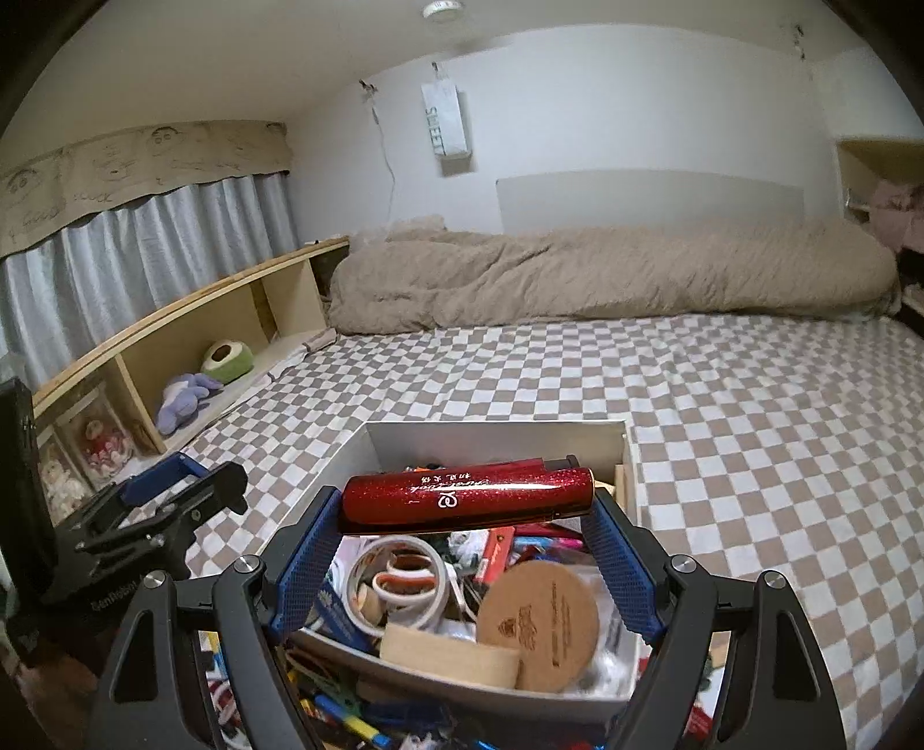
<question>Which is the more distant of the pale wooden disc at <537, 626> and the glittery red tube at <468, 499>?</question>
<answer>Of the pale wooden disc at <537, 626> and the glittery red tube at <468, 499>, the one farther from the camera is the pale wooden disc.</answer>
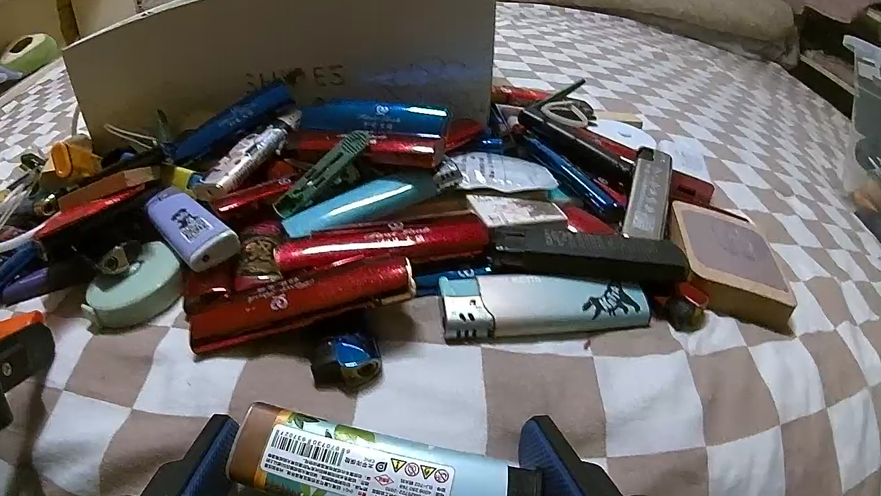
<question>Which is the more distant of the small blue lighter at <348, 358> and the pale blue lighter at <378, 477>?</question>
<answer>Of the small blue lighter at <348, 358> and the pale blue lighter at <378, 477>, the one farther from the camera is the small blue lighter.</answer>
